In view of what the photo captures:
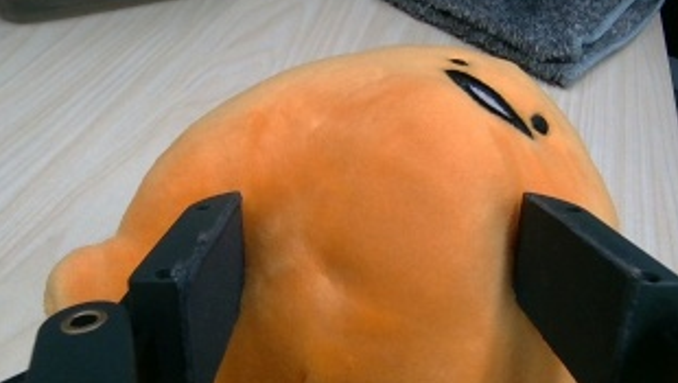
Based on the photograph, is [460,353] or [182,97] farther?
[182,97]

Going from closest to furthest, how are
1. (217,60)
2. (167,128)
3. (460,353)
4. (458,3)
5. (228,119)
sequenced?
(460,353) < (228,119) < (167,128) < (217,60) < (458,3)

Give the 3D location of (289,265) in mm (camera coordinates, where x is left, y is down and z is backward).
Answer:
(10, 15, -96)

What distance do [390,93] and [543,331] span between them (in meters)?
0.056

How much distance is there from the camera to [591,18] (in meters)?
0.296

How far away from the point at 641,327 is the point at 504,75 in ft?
0.238

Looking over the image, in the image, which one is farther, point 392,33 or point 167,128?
point 392,33

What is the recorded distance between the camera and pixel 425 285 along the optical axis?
0.291 feet

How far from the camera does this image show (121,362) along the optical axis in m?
0.056

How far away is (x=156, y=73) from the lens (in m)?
0.265

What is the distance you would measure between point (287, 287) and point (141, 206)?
0.040 meters

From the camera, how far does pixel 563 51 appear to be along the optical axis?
0.877 ft

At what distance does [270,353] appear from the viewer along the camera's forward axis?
9.3 centimetres

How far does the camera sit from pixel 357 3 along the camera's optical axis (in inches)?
12.70

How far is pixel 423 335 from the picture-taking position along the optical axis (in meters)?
0.087

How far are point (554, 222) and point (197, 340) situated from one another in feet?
0.205

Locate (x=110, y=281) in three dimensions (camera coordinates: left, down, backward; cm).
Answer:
(4.6, 1.8, -9.6)

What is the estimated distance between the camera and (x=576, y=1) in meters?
0.308

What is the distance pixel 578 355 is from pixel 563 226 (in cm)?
2.1

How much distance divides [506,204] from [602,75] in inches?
9.33

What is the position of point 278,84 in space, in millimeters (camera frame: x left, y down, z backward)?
(15, -26, -116)

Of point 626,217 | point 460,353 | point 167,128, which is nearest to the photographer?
point 460,353

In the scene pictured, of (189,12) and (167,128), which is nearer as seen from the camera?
(167,128)
